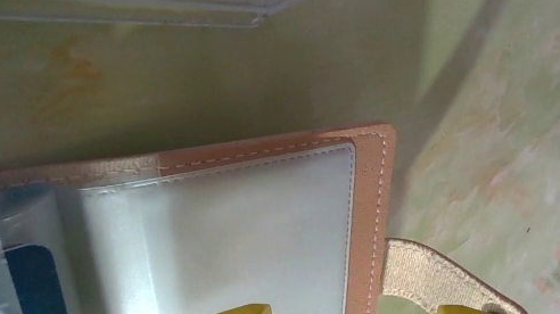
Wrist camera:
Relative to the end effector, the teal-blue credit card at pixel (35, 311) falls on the left.
